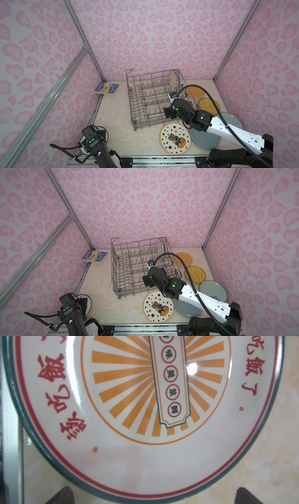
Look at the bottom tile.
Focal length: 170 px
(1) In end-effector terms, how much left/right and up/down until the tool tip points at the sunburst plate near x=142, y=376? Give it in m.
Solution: left: 0.006 meters; up: 0.046 meters
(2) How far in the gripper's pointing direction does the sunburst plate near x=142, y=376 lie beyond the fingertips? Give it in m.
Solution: roughly 0.061 meters
